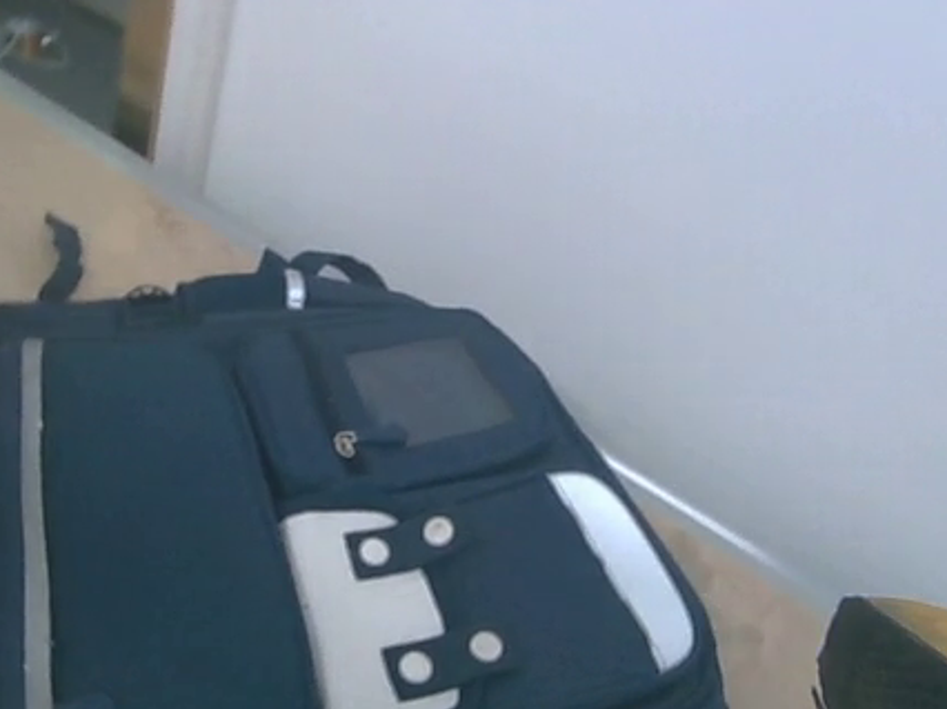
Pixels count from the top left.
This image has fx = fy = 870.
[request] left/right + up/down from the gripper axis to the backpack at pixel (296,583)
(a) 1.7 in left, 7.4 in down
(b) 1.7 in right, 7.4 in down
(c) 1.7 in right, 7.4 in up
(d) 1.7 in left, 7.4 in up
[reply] a
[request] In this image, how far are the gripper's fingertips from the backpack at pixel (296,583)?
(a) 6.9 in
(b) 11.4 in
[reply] b
